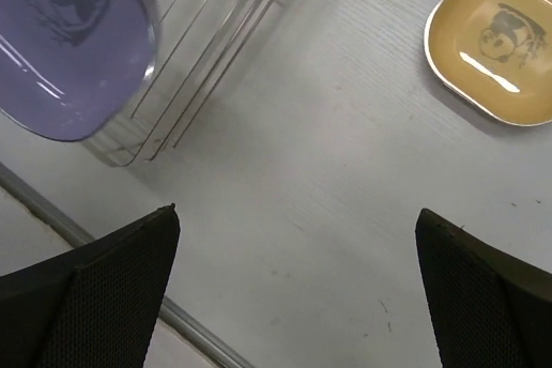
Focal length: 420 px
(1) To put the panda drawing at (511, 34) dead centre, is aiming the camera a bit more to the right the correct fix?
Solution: Yes
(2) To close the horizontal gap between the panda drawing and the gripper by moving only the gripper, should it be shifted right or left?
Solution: Right
